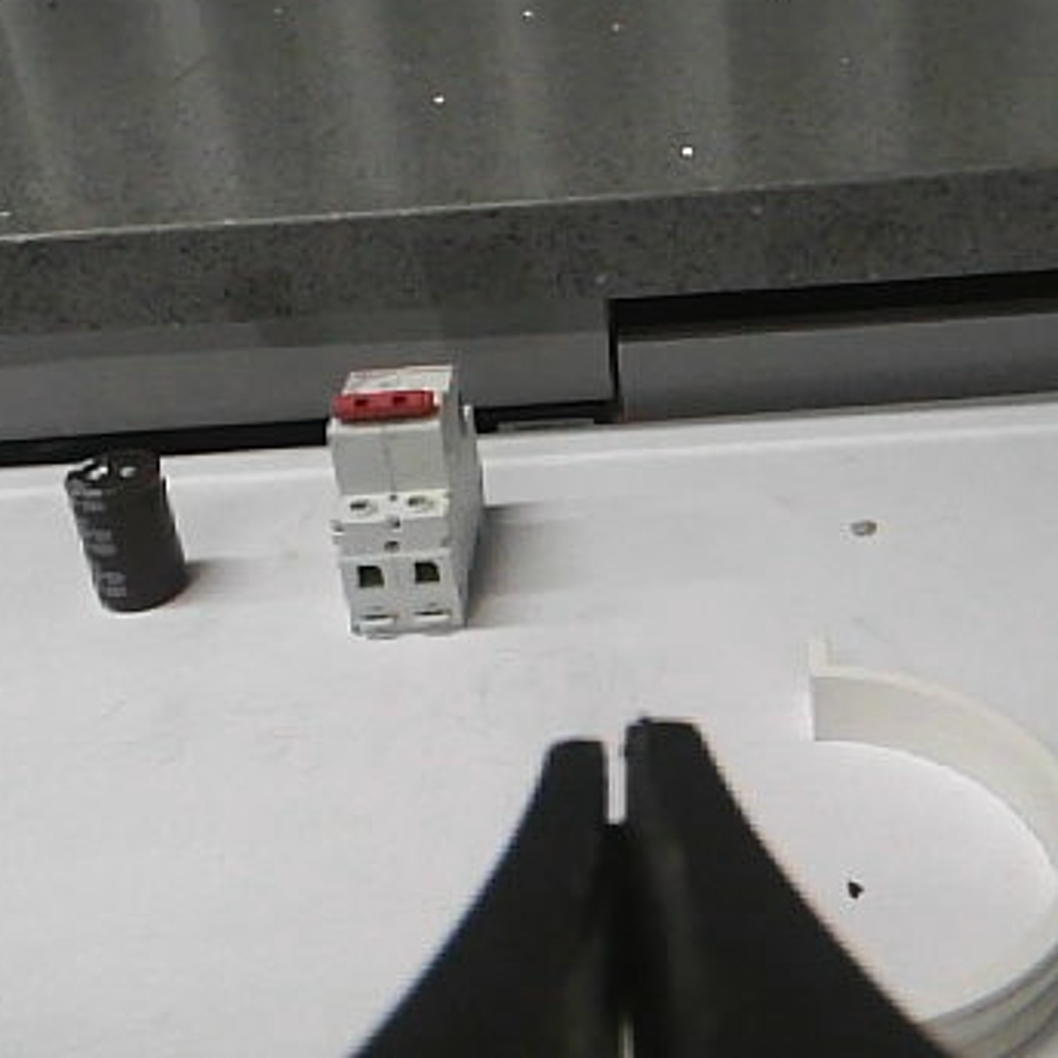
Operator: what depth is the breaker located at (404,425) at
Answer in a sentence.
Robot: The range from the camera to the breaker located at (404,425) is 46.2 centimetres.
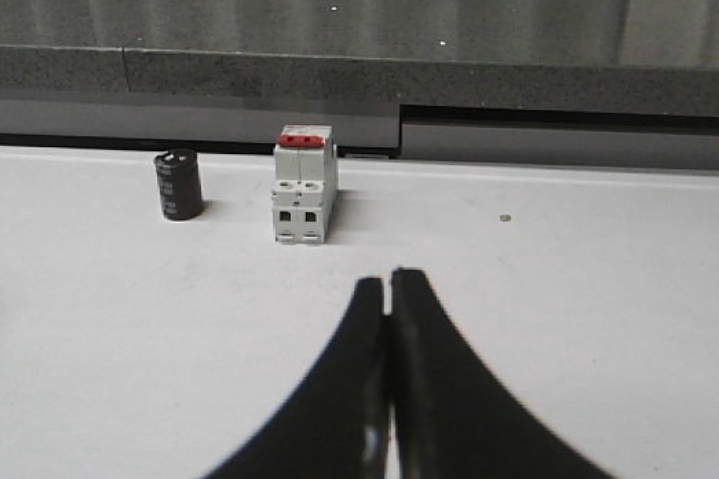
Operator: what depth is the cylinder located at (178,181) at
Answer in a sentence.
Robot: The range from the camera to the cylinder located at (178,181) is 49.2 centimetres.
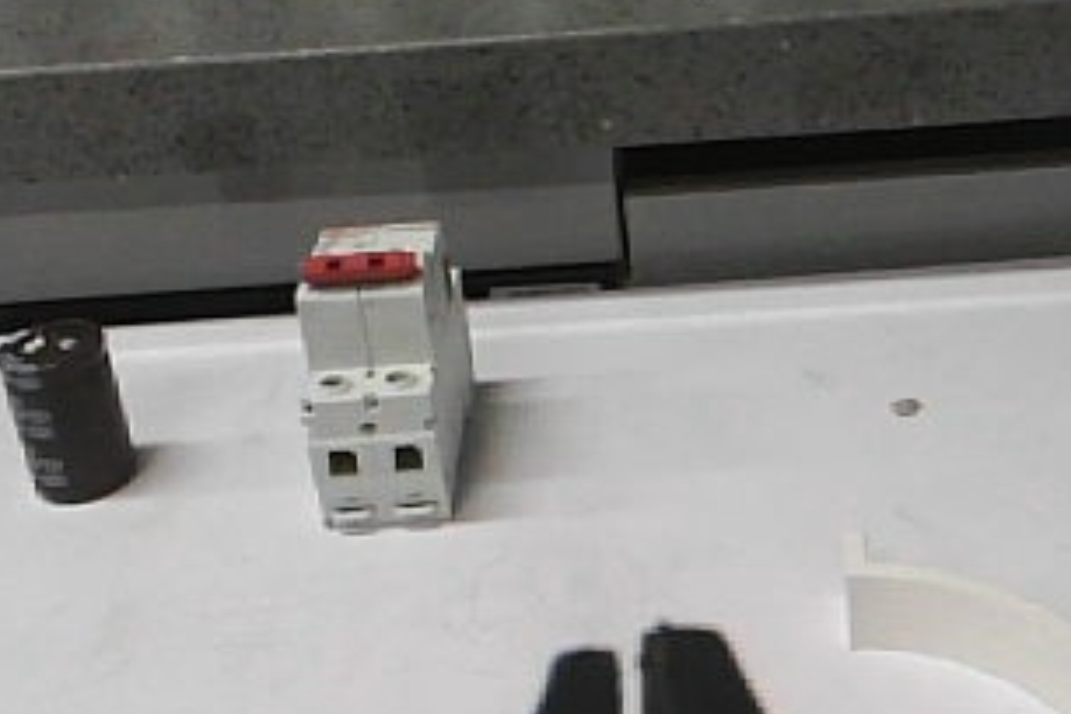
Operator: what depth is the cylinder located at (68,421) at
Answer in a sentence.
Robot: The range from the camera to the cylinder located at (68,421) is 49.2 centimetres.
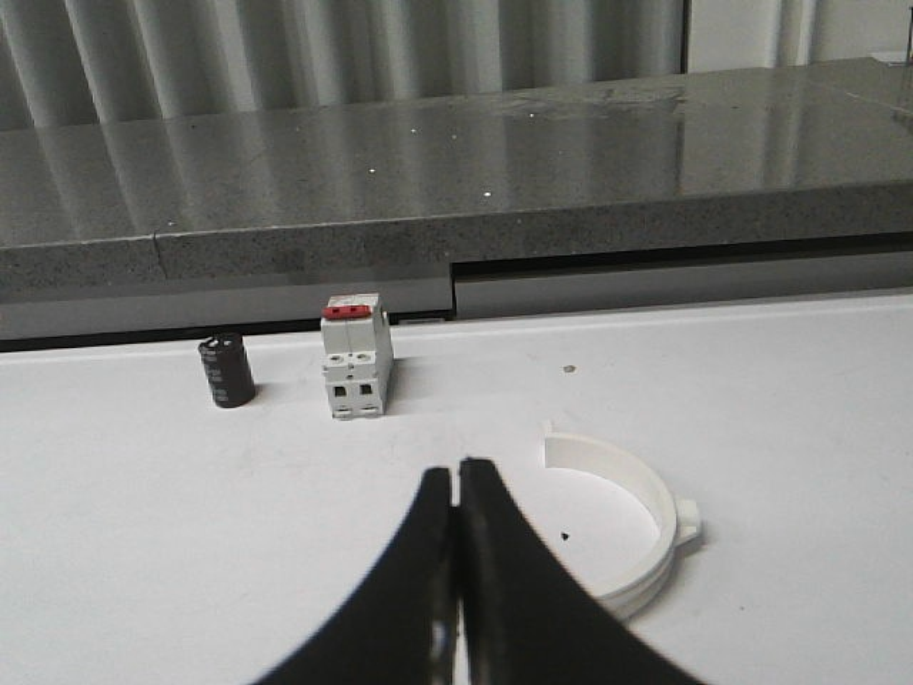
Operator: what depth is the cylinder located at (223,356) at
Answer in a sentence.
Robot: The range from the camera to the cylinder located at (223,356) is 48.7 centimetres.
